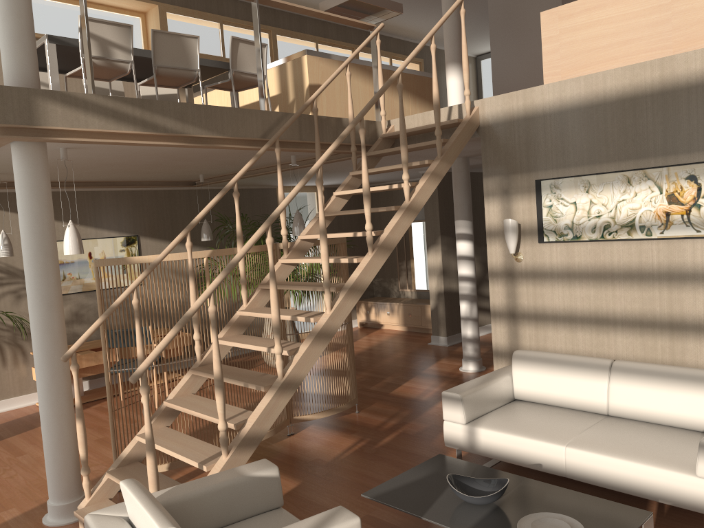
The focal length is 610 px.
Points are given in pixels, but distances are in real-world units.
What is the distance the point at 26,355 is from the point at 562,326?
5.68 m

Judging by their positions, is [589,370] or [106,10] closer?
[589,370]

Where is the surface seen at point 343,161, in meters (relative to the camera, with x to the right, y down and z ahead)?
(-0.09, -1.06, 6.30)

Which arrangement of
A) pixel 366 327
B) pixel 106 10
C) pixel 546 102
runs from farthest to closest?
pixel 366 327, pixel 106 10, pixel 546 102

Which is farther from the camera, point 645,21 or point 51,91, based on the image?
point 645,21

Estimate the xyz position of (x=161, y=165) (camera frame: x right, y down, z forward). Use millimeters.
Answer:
(-1913, -989, 6112)

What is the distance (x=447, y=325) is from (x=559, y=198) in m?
4.00

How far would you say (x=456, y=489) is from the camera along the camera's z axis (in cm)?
316

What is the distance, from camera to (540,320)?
4.82 metres

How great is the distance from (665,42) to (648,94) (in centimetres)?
41

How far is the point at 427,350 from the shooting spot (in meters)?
8.11

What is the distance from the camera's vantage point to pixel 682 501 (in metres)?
3.11

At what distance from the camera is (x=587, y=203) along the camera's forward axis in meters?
4.43

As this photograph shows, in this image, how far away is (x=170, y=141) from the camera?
4304mm

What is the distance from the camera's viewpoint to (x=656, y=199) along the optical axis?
4100mm

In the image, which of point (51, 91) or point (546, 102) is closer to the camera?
point (51, 91)

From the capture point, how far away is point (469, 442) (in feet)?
13.2

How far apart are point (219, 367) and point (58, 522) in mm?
1661

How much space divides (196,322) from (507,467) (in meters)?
2.38

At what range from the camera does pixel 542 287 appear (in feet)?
15.6

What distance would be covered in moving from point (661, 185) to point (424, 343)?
4.94 meters

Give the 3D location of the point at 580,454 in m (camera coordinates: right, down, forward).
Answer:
(1.31, 1.09, 3.49)

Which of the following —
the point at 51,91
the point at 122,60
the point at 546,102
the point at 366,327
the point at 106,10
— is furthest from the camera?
the point at 366,327
